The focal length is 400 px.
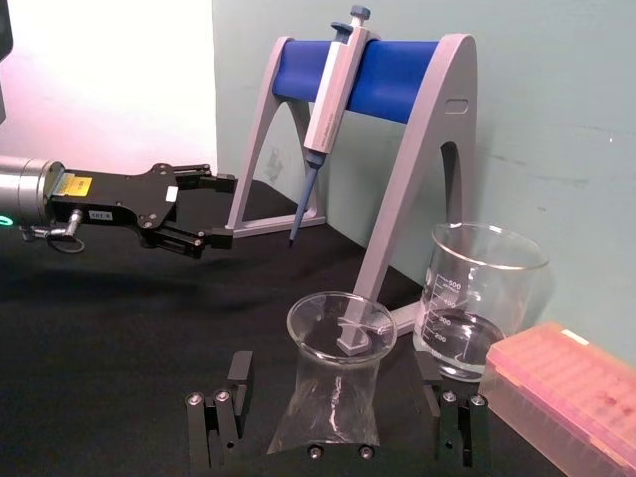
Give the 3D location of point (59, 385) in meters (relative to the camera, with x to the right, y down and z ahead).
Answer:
(-0.201, 0.115, 0.302)

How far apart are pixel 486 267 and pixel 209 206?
1.658ft

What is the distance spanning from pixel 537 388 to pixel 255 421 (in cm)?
20.4

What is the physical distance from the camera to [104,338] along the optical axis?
354mm

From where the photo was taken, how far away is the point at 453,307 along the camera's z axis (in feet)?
1.063

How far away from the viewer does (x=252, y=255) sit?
52.6cm

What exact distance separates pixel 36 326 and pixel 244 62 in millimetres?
659

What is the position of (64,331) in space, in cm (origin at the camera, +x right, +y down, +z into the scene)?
(-23.4, 8.6, 35.8)

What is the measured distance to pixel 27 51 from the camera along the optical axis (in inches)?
31.22

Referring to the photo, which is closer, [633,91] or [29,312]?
[633,91]

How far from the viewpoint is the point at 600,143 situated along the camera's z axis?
0.305 meters

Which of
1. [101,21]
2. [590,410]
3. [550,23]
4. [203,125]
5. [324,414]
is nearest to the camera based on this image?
[324,414]

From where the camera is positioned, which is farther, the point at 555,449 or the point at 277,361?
the point at 277,361

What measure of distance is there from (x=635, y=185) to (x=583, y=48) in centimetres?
11.3

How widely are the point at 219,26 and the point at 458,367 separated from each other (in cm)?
90.1

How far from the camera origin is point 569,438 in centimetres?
26.1

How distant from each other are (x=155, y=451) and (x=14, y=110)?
87.8 cm

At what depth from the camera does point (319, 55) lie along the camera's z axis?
43.2 centimetres

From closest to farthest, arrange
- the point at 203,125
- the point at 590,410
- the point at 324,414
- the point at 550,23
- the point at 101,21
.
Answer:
the point at 324,414, the point at 590,410, the point at 550,23, the point at 101,21, the point at 203,125

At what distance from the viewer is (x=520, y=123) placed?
356mm

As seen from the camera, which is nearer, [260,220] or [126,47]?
[260,220]

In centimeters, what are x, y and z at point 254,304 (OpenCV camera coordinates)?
(-6.8, 7.1, 42.1)

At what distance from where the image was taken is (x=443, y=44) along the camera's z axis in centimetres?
29.9
